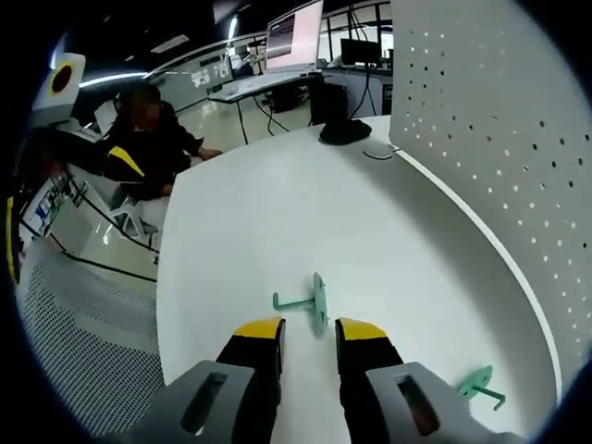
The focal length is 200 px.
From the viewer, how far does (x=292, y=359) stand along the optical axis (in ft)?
0.40

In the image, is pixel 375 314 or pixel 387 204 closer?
pixel 375 314

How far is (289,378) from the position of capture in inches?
4.34

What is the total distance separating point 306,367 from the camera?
11.5cm

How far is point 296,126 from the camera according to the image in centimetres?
228.2

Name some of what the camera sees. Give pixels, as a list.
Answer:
- pegboard plate [499,139]

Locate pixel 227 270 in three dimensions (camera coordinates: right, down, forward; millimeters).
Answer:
(-79, 42, 177)

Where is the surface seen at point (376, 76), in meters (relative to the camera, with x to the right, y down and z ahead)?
(0.716, -1.573, 1.489)

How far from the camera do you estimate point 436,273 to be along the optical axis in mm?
150

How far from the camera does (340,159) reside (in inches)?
11.19

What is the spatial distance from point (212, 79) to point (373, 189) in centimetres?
639.6

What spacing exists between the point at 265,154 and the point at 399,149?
9.27 inches

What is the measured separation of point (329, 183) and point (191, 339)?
0.23 meters

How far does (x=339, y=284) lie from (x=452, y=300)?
0.11 meters

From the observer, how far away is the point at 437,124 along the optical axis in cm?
18.2

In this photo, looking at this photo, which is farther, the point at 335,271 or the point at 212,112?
the point at 212,112

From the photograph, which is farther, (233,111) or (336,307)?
(233,111)

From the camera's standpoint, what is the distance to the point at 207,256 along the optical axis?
190 millimetres
